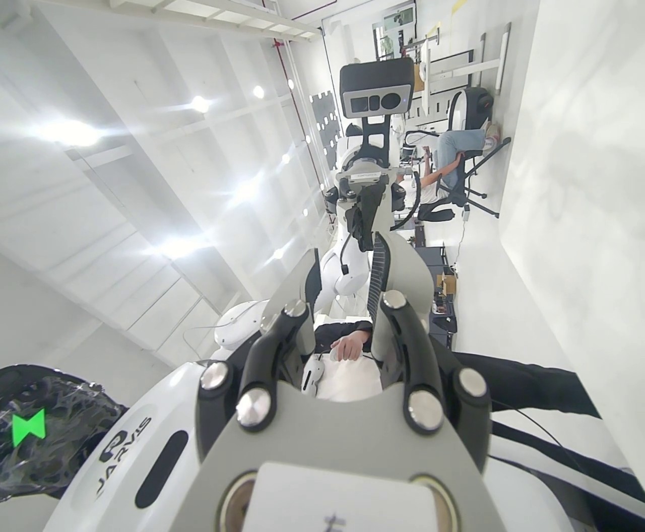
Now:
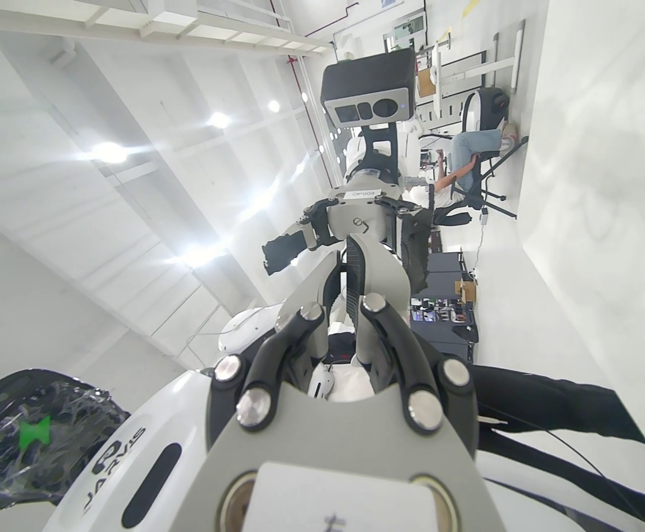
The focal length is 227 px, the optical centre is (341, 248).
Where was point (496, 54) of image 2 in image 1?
[482, 54]
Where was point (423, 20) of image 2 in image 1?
[412, 12]
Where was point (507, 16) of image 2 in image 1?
[494, 17]
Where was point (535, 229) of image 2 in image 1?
[516, 230]
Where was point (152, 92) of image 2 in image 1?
[126, 70]
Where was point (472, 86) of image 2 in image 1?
[459, 84]
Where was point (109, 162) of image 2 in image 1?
[76, 145]
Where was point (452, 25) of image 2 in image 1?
[441, 20]
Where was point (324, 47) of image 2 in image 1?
[311, 33]
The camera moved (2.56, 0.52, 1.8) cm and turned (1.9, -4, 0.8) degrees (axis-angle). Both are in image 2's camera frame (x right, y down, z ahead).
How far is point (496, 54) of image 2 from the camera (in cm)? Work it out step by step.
Same point in image 1: (482, 54)
Lens distortion: small
Corrected for the turn = (482, 54) rotated by (-1.9, 4, -0.8) degrees = (498, 56)
Disparity in x = 498 - 496 = 2 px, too small to triangulate
Depth by eye ~ 224.3 cm
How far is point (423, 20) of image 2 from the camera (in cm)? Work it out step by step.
Same point in image 1: (412, 12)
Lens distortion: small
Corrected for the turn = (412, 12) rotated by (-1.9, 4, -0.8) degrees = (424, 21)
Disparity in x = 424 - 423 = 1 px, too small to triangulate
Depth by eye ~ 423.4 cm
